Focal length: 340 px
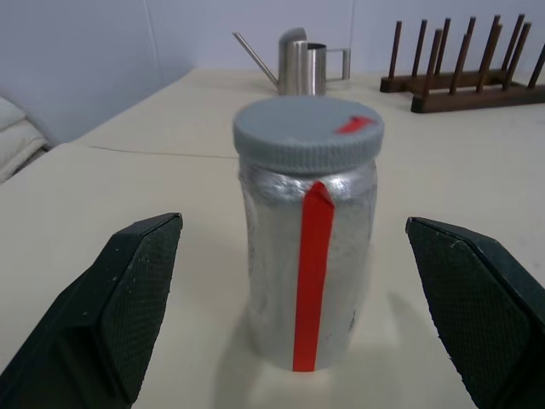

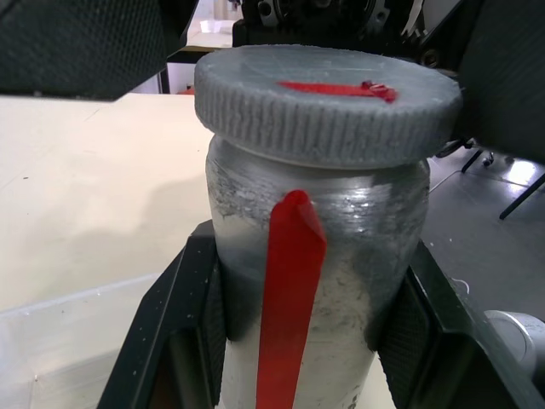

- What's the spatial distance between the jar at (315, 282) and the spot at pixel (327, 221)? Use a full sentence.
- As the crow flies, the jar at (315, 282) to the spot at pixel (327, 221) is 0.011 m.
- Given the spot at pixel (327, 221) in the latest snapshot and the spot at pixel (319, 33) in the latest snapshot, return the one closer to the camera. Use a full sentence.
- For the spot at pixel (327, 221) in the latest snapshot versus the spot at pixel (319, 33) in the latest snapshot, closer to the camera is the spot at pixel (327, 221) in the latest snapshot.
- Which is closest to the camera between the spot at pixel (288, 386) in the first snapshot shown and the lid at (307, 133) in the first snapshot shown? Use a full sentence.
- Measured from the camera, the closer of the spot at pixel (288, 386) in the first snapshot shown and the lid at (307, 133) in the first snapshot shown is the lid at (307, 133) in the first snapshot shown.
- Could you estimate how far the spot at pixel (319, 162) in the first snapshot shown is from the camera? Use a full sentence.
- The camera sees the spot at pixel (319, 162) in the first snapshot shown at a depth of 0.090 m.
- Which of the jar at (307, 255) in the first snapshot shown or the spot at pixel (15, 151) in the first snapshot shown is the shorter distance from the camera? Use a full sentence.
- Comparing the jar at (307, 255) in the first snapshot shown and the spot at pixel (15, 151) in the first snapshot shown, the smaller distance from the camera belongs to the jar at (307, 255) in the first snapshot shown.
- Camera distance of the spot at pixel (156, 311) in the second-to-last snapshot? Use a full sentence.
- The spot at pixel (156, 311) in the second-to-last snapshot lies at roughly 0.081 m from the camera.
